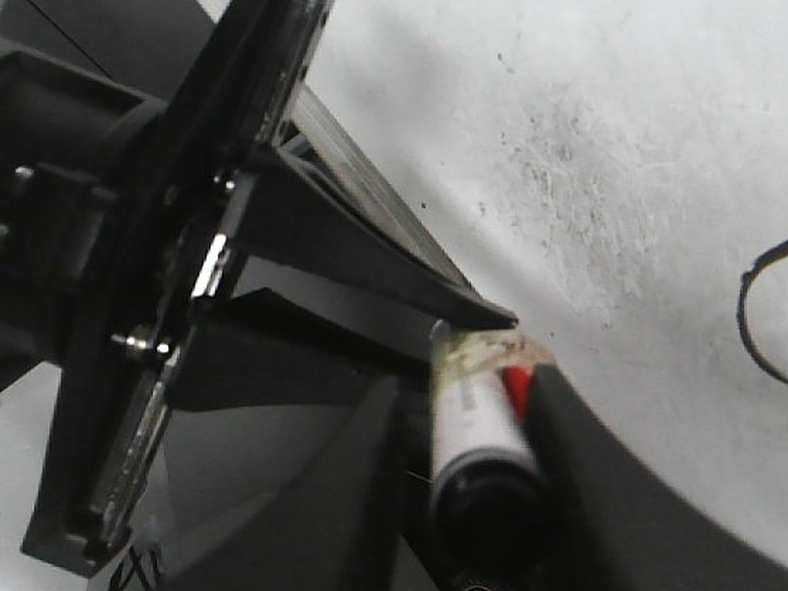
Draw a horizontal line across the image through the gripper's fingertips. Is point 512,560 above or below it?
Point 512,560 appears below the gripper's fingertips in the image.

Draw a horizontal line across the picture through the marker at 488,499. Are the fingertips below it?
No.

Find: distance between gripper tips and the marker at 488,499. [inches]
The fingertips are 1.4 in from the marker at 488,499.

